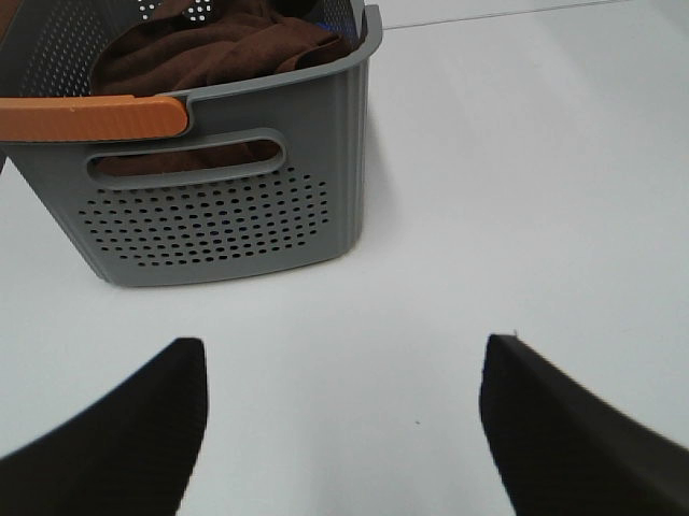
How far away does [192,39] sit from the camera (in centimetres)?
47.3

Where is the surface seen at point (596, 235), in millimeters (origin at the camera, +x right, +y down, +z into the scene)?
(221, 1, 464)

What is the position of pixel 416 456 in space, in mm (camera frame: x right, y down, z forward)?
(48, 145, 349)

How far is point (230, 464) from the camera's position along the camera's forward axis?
13.79 inches

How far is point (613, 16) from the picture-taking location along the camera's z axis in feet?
2.318

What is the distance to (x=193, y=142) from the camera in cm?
31.6

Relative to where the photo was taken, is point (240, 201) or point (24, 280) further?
point (24, 280)

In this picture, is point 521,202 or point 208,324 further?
point 521,202

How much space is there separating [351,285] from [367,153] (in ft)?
0.545

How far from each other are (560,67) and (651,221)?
248 millimetres

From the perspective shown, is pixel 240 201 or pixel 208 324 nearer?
pixel 240 201

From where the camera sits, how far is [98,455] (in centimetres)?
7.2

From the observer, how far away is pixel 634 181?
1.661 ft

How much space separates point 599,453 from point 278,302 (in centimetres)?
36.9

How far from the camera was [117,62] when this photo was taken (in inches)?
17.64

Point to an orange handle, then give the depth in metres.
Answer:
(92, 115), 0.290 metres

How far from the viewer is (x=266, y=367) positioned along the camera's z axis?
0.394 metres
